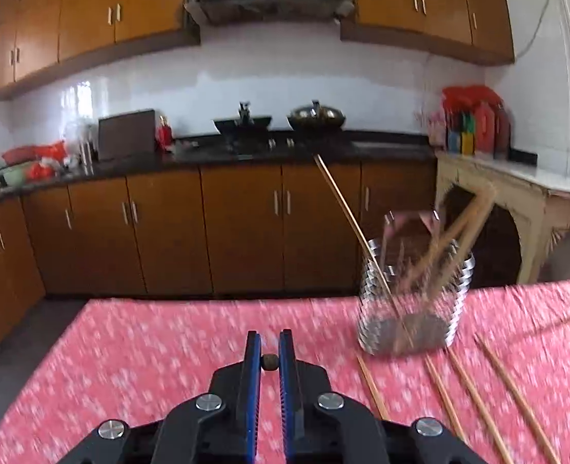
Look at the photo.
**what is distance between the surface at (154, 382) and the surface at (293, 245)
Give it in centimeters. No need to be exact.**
122 cm

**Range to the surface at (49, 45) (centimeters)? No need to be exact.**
123 cm

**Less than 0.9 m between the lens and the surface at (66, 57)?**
no

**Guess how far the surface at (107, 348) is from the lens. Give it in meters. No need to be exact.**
0.36 m

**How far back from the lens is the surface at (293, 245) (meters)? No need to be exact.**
1.52 m

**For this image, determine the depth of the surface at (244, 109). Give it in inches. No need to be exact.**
59 in

